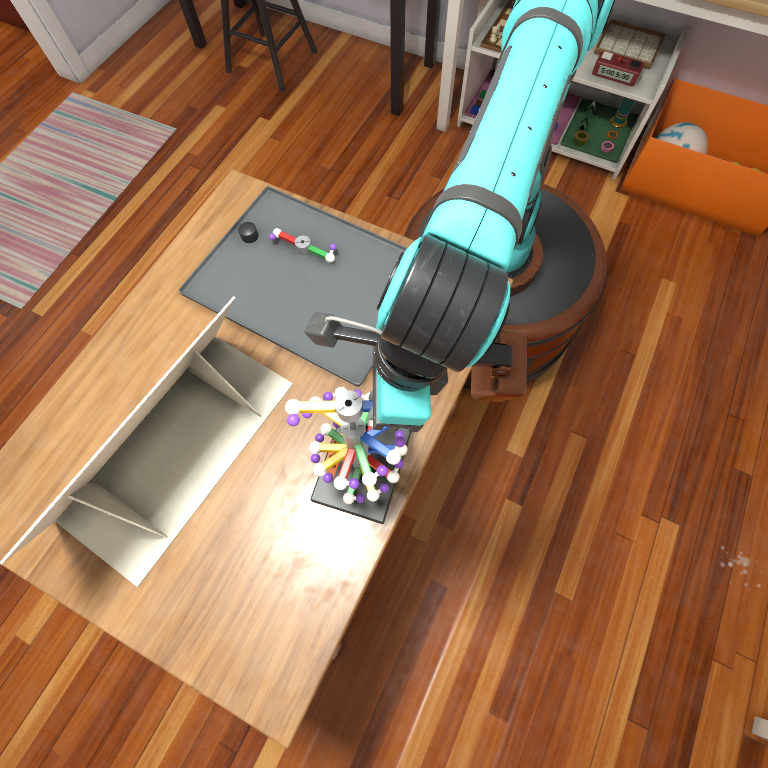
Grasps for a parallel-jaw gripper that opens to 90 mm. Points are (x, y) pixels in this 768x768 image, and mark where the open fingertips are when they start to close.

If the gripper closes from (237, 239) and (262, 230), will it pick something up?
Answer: Yes

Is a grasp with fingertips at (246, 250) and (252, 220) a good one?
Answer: Yes

